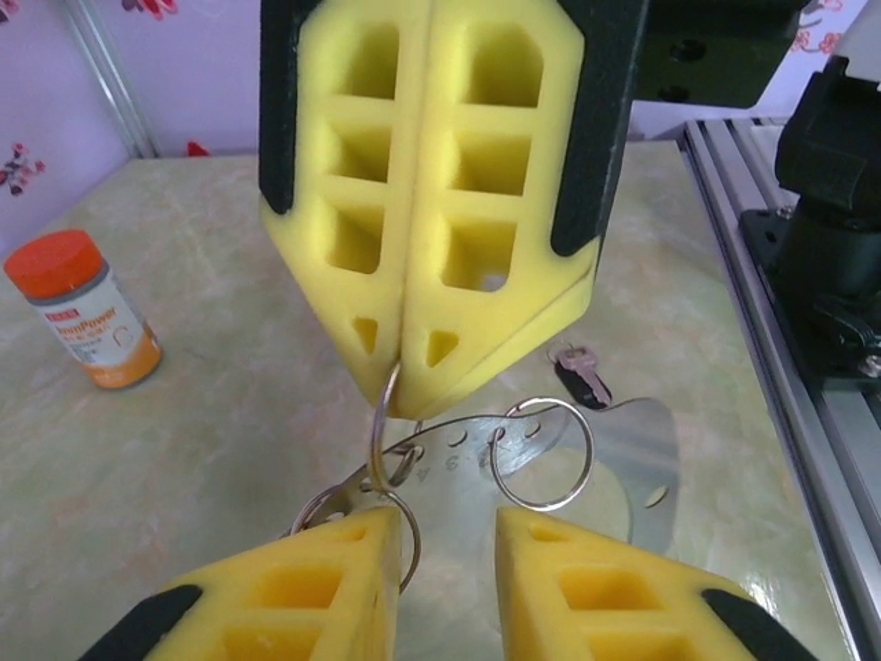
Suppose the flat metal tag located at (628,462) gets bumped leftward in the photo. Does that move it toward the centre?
Yes
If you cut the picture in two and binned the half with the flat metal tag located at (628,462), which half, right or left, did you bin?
Right
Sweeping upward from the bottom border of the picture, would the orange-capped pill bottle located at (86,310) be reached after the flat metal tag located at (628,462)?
Yes
